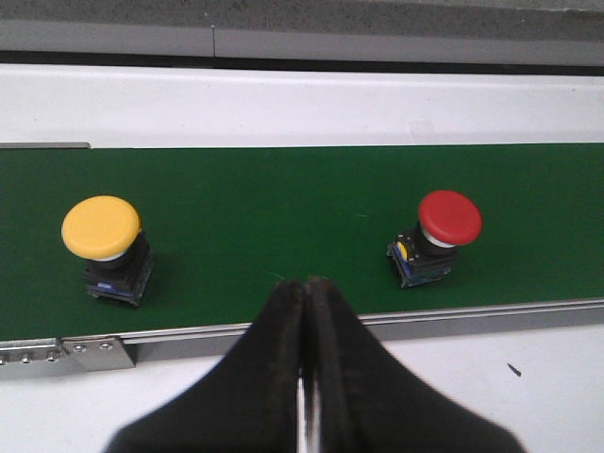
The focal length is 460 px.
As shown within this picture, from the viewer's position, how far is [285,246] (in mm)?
335

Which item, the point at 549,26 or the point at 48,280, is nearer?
the point at 48,280

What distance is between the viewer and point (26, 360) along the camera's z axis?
0.921ft

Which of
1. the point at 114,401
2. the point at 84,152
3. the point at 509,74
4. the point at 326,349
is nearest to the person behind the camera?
the point at 326,349

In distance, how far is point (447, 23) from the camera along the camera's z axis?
49.1cm

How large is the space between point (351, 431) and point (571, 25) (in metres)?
0.580

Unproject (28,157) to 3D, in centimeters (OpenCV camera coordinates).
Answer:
(-20.4, -3.6, 34.7)

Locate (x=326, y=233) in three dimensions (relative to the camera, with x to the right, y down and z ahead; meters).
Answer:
(0.017, 0.021, 0.345)

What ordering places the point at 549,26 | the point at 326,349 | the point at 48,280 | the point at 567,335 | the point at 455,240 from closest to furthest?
the point at 326,349 → the point at 455,240 → the point at 48,280 → the point at 567,335 → the point at 549,26

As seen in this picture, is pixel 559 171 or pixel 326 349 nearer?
pixel 326 349

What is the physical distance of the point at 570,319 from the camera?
1.344 ft

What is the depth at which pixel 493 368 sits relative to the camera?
377 millimetres

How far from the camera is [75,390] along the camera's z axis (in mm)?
330

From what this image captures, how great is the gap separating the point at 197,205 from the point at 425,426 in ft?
0.986

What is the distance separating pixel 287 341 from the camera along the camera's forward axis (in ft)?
0.280

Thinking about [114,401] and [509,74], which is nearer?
[114,401]

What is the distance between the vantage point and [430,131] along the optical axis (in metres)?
0.509

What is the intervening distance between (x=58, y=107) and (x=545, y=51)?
545 millimetres

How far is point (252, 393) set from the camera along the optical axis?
6.8 cm

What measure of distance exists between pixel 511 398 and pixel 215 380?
0.365 metres

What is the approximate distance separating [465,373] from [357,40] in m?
0.351

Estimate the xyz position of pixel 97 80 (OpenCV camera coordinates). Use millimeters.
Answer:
(-213, -130, 485)

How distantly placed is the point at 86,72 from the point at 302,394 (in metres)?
0.474
